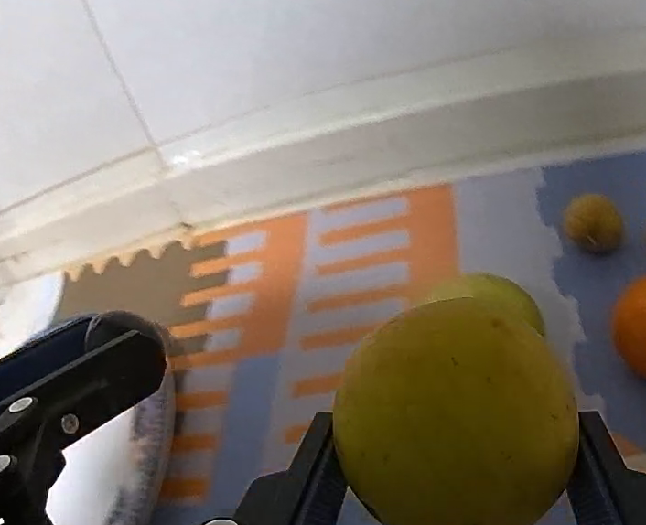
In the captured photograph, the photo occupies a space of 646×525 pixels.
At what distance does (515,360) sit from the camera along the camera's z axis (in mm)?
93

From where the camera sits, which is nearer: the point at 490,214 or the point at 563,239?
the point at 563,239

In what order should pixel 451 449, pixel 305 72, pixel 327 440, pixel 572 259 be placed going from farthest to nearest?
pixel 305 72 > pixel 572 259 > pixel 327 440 > pixel 451 449

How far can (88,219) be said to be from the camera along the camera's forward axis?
40.2 centimetres

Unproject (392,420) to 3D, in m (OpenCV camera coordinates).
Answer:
(0.011, 0.027, 0.094)

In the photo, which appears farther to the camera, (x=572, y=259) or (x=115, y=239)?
(x=115, y=239)

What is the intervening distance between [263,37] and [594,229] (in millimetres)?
212

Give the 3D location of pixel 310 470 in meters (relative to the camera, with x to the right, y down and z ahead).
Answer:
(-0.003, 0.037, 0.097)

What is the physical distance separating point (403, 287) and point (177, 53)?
20.0 centimetres

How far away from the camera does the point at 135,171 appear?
1.262ft

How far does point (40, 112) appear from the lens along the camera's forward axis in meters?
0.363

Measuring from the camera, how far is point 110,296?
0.360 meters

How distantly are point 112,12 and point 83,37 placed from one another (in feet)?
0.094

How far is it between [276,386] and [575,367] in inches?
5.10

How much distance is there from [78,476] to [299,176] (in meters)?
0.218

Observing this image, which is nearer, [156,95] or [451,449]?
[451,449]

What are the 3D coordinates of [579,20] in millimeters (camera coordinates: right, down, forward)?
(137, -139, 272)

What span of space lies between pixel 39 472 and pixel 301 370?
0.497 ft

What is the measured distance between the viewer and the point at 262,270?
1.044 ft

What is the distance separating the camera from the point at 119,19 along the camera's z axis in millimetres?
311

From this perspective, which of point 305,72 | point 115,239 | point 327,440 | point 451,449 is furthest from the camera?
point 115,239

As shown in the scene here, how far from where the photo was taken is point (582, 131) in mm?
298

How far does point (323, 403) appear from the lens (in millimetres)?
233
